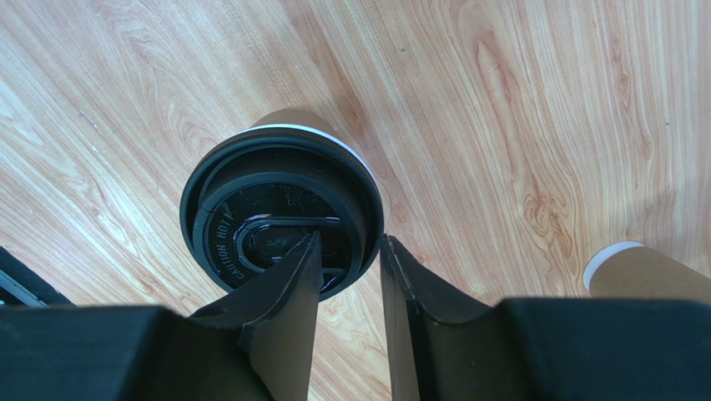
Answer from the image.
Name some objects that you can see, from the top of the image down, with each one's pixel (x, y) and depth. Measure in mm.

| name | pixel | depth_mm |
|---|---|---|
| brown paper cup | [303, 119] | 204 |
| black plastic part | [258, 191] | 138 |
| brown paper cup | [628, 269] | 289 |

